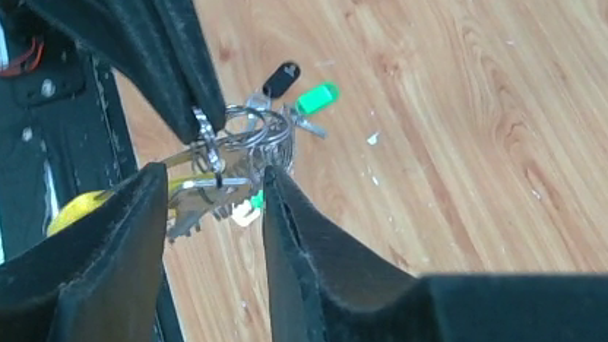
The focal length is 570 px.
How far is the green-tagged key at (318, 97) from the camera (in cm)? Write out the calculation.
Physical span ~ 4.9 cm
Opposite edges: (296, 109), (338, 88)
Span in pixels = sqrt((338 - 296)**2 + (109 - 88)**2) = 47 px
Distance from the camera = focal length * physical span / span in pixels = 570 * 4.9 / 47 = 59.4 cm
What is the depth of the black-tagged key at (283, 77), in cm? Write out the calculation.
Physical span ~ 4.7 cm
Opposite edges: (265, 96), (296, 65)
Span in pixels = sqrt((296 - 265)**2 + (96 - 65)**2) = 44 px
Distance from the camera = focal length * physical span / span in pixels = 570 * 4.7 / 44 = 60.9 cm
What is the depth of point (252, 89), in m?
0.579
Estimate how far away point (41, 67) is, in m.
0.583
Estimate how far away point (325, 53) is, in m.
0.598
